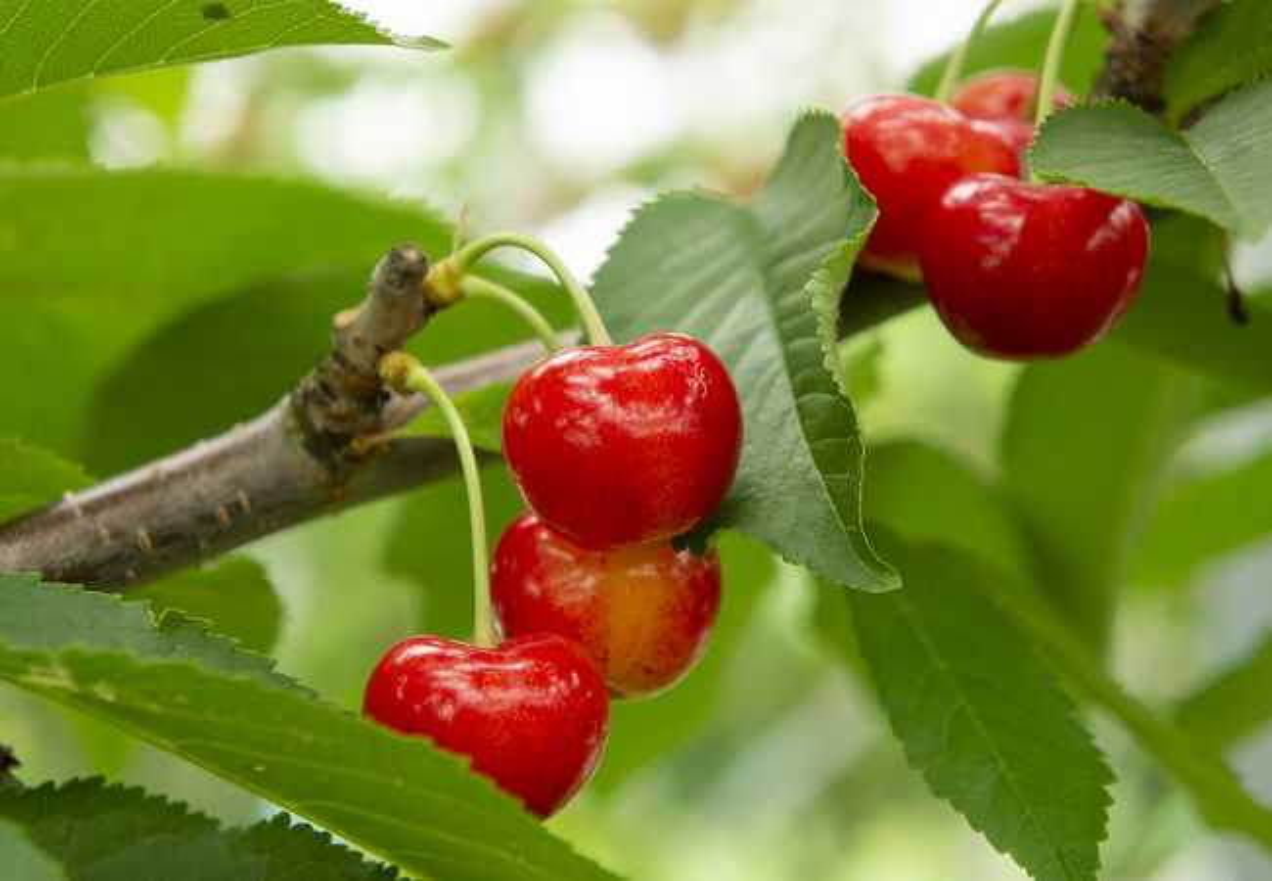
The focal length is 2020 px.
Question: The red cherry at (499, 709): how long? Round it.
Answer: 2 cm end to end.

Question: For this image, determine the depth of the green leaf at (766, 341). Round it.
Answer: The green leaf at (766, 341) sits about 21 cm away.

